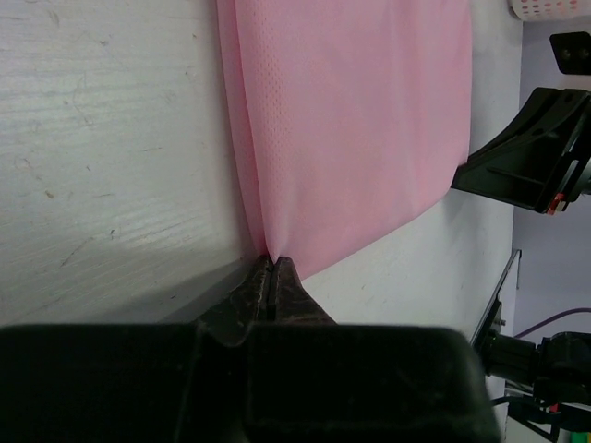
[request] From the viewpoint of this shot, is the surface at (x=406, y=64) under 4in away? Return a boolean.
[reply] false
[request] the surface at (x=135, y=137) vs the surface at (x=341, y=197), which is further away
[reply] the surface at (x=341, y=197)
[request] What is the depth value of the surface at (x=249, y=164)?
[reply] about 5in
[request] Looking at this photo, what's the depth of the surface at (x=572, y=80)?
[reply] about 13in
[request] Tell me if the surface at (x=481, y=283) is nearer to the camera than 47in. Return a boolean.
[reply] true
[request] If I'm looking through this camera, how far away is the surface at (x=199, y=25)?
[reply] about 5in
[request] Now find how far the surface at (x=572, y=80) is from the surface at (x=249, y=164).
[reply] about 14in
